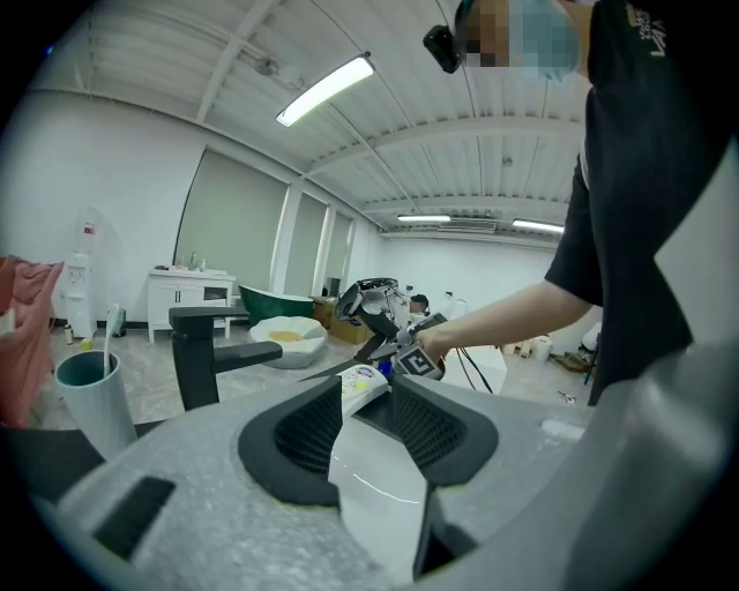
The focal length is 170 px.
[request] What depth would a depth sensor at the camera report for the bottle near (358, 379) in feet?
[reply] Roughly 1.0 ft.
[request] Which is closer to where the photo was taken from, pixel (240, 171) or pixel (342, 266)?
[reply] Pixel (240, 171).
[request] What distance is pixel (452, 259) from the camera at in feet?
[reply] Roughly 14.5 ft.
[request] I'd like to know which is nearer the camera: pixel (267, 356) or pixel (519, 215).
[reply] Pixel (267, 356).
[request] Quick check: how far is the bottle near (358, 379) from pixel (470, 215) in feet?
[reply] Roughly 14.6 ft.
